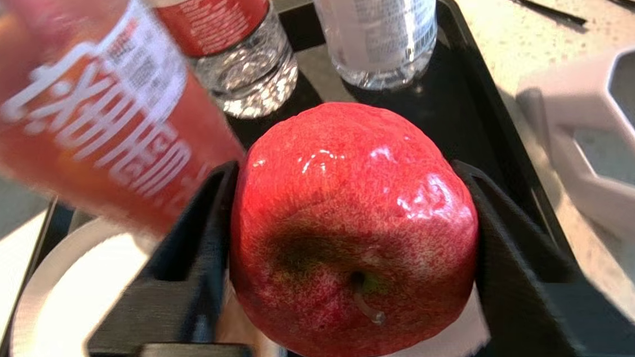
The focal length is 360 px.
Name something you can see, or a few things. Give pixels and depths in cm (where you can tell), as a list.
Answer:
- orange-labelled bottle (101, 110): 12.2 cm
- white plate (56, 306)
- shiny red apple (349, 228)
- black tray (461, 64)

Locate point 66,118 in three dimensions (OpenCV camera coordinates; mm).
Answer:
(-79, -19, 116)

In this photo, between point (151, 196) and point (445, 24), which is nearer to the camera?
point (151, 196)

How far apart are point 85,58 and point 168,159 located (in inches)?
1.90

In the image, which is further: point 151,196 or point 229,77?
point 229,77

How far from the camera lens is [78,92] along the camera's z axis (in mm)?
114

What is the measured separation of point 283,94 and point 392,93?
0.08 meters

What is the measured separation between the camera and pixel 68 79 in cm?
11.1

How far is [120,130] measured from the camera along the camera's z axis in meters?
0.13

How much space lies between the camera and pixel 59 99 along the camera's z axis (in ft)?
0.37

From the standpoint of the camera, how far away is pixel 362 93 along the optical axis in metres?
0.27

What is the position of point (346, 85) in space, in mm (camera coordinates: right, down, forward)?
(22, -71, 279)

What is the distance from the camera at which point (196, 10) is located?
207 mm

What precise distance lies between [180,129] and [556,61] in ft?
0.78

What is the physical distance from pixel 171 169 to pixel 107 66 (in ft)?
0.16

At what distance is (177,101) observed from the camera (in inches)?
5.79

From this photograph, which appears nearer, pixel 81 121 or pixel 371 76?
pixel 81 121

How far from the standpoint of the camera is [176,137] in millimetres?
149
